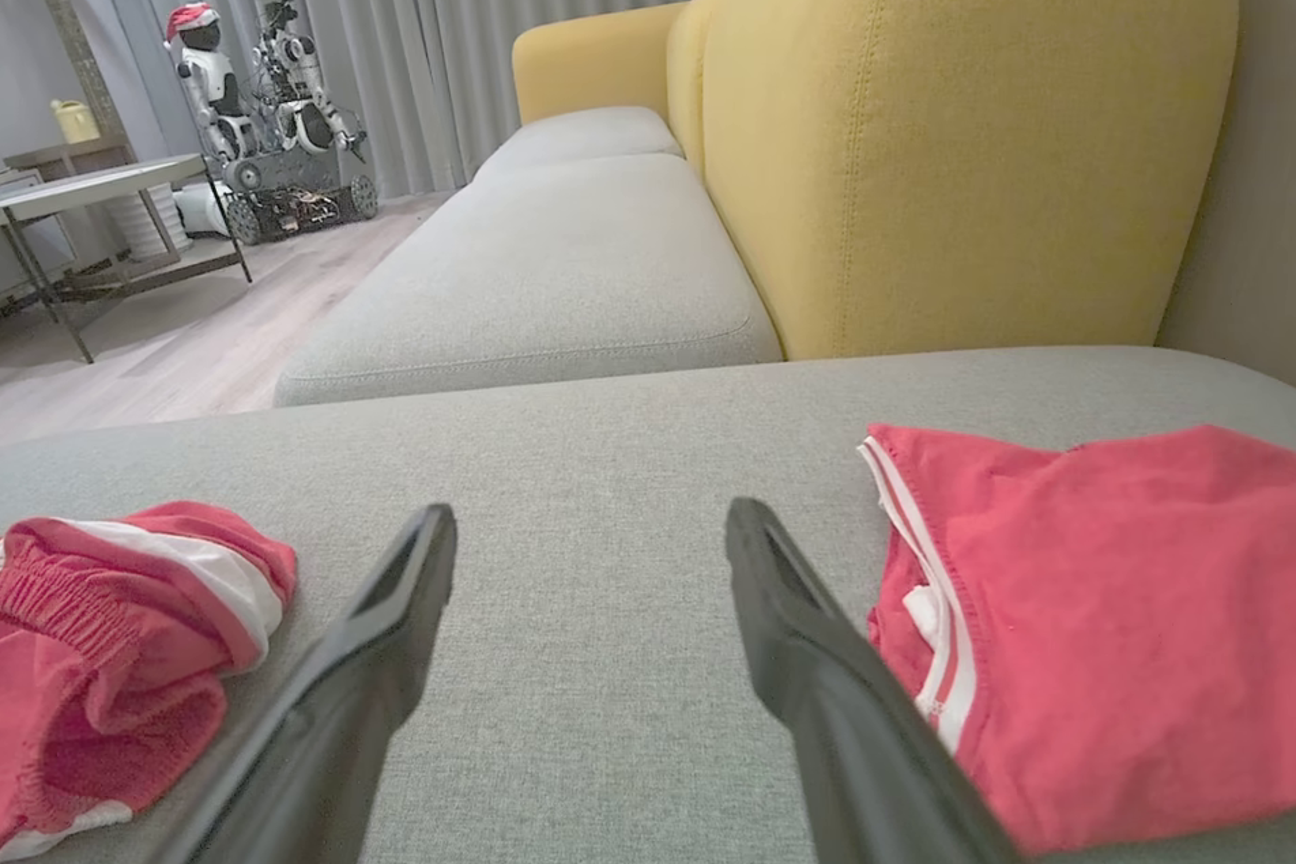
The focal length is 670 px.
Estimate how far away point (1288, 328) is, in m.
0.47
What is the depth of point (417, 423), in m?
0.48
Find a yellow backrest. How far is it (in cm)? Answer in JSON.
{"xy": [964, 72], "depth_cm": 47.9}
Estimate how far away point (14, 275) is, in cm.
235.8
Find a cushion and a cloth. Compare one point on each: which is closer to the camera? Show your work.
Cushion: pixel (564, 280), depth ≈ 76.7 cm
Cloth: pixel (2, 698), depth ≈ 27.5 cm
Compare the depths: 27.5 < 76.7
Closer to the camera: cloth
